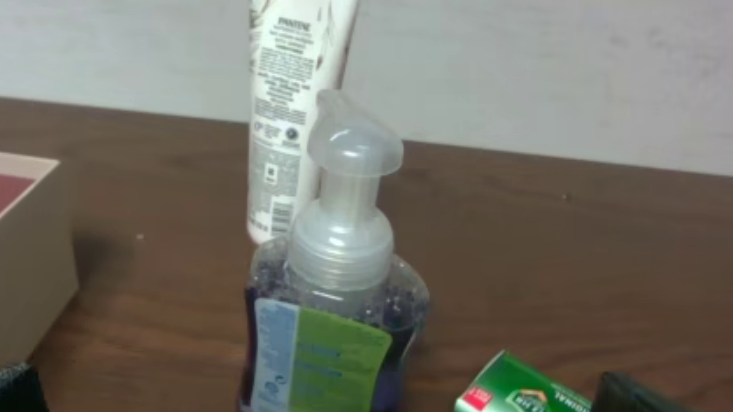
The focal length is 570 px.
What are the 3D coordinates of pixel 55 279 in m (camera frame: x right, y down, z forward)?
(-0.182, 0.043, 0.316)

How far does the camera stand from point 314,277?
8.86 inches

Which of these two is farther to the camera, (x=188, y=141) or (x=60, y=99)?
(x=60, y=99)

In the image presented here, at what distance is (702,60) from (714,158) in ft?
0.384

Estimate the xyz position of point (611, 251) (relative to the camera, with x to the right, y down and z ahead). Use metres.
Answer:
(0.200, 0.038, 0.490)

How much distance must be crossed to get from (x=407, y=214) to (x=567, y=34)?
10.03 inches

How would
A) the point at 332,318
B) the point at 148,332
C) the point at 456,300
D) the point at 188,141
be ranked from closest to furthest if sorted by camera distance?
the point at 332,318 → the point at 148,332 → the point at 456,300 → the point at 188,141

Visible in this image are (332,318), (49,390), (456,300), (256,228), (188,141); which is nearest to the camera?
(332,318)

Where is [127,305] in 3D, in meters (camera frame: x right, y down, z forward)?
(-0.150, 0.063, 0.343)

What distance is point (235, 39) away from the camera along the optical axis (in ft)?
1.856

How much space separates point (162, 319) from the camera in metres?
0.338

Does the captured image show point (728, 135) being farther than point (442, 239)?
Yes

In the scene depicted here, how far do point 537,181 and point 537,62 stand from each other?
0.397 ft

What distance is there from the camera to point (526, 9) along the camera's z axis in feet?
1.856

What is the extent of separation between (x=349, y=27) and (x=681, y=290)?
12.97 inches

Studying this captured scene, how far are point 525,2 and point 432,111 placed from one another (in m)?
0.136

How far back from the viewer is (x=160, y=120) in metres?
0.584

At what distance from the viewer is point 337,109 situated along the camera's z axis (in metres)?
0.226

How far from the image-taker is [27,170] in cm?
30.4

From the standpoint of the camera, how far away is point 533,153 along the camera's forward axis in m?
0.645

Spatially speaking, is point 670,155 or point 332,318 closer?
point 332,318

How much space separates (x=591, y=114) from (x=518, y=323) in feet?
1.056

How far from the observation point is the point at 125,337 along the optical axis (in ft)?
1.051
